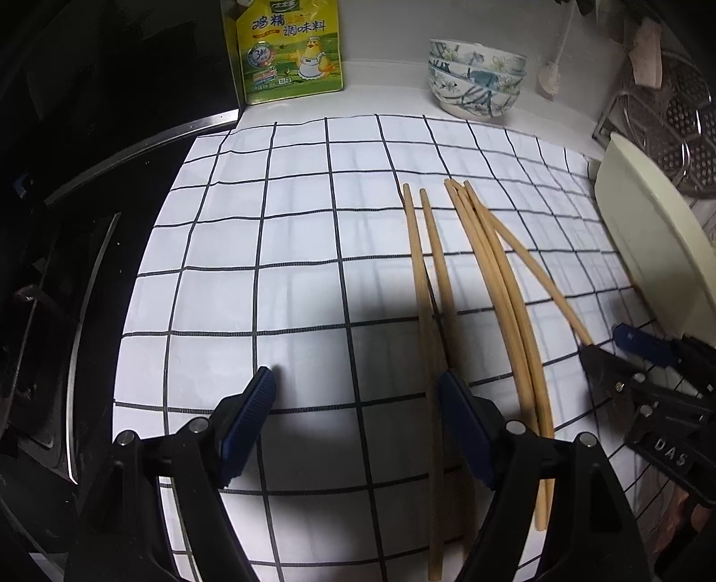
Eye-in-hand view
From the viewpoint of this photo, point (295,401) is 0.12m away.
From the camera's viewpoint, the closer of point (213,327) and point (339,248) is point (213,327).
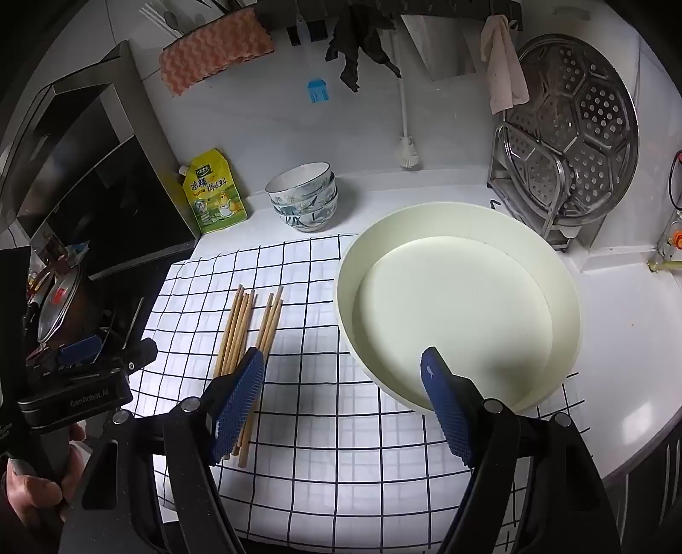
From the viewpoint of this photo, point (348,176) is 0.50m away.
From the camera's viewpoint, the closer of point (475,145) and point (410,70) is point (410,70).
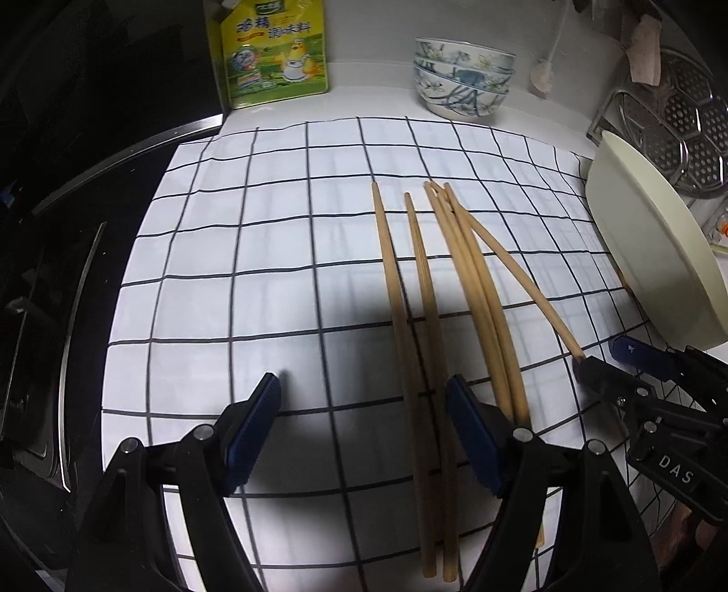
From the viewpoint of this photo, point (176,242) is 0.15m away.
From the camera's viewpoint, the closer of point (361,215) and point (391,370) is point (391,370).
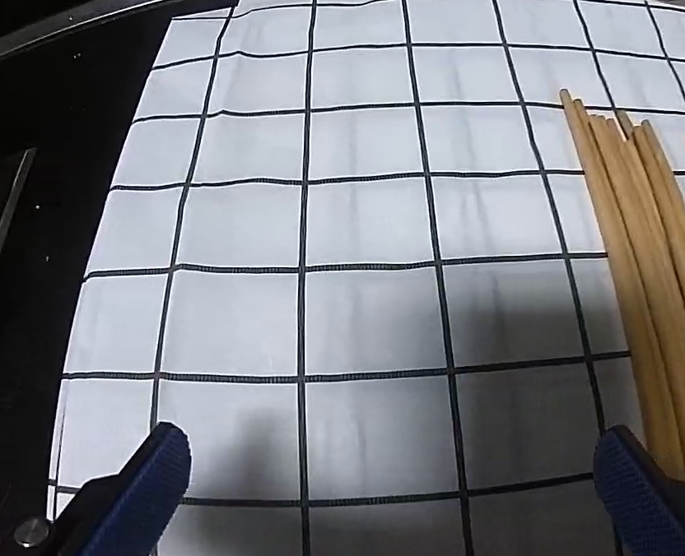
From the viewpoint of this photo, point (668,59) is 0.21m away.
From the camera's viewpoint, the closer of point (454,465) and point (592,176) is point (454,465).
